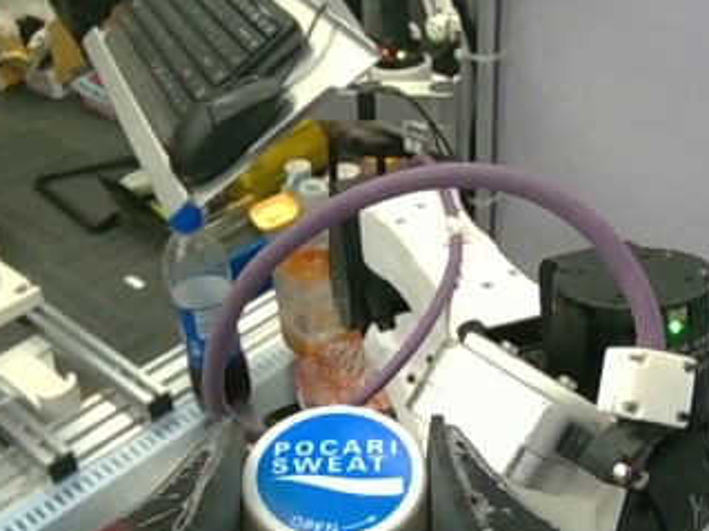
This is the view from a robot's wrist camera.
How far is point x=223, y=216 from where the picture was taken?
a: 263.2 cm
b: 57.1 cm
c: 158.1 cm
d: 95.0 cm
a
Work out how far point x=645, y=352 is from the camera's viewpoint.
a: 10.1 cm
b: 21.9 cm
b
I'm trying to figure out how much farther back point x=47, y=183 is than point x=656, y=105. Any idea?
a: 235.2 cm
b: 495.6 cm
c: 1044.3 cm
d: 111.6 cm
a
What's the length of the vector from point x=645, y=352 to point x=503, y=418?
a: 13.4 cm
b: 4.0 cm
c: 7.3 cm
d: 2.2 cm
b
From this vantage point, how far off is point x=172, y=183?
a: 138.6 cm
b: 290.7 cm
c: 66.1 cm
c
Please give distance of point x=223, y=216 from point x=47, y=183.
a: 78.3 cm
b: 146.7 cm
a
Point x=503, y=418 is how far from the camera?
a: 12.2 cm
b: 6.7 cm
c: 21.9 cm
c
